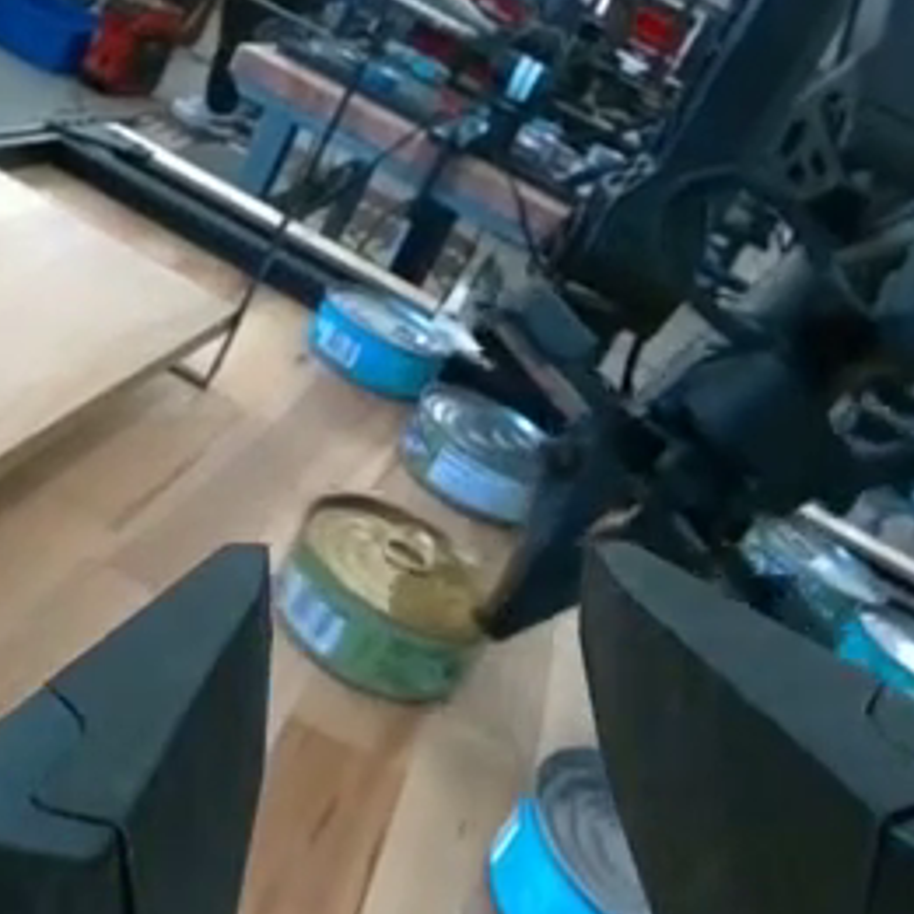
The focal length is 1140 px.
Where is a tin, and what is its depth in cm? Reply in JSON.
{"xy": [379, 597], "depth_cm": 39.9}
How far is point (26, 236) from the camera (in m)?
0.515
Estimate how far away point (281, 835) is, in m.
0.325
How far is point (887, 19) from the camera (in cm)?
47.1
